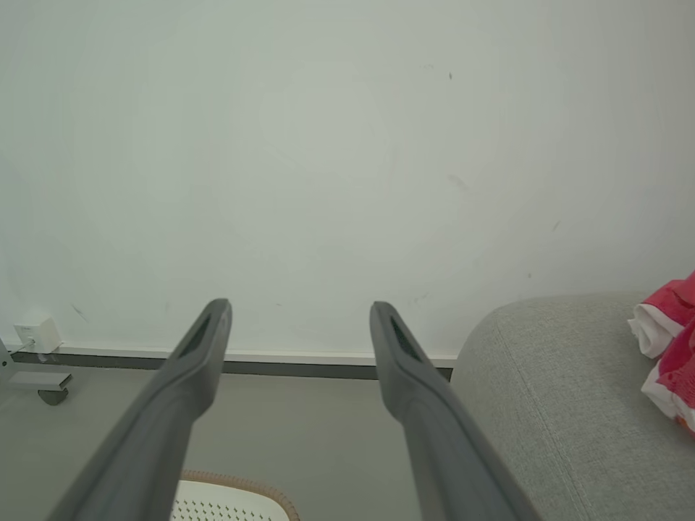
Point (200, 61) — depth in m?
About 0.578 meters from the camera.
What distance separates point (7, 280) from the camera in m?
I'd say 0.794 meters.
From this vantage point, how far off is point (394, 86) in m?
I'd say 0.573 meters.
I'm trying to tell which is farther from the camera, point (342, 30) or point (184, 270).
Point (184, 270), by depth.
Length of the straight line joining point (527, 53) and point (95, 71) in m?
0.709 meters or so.
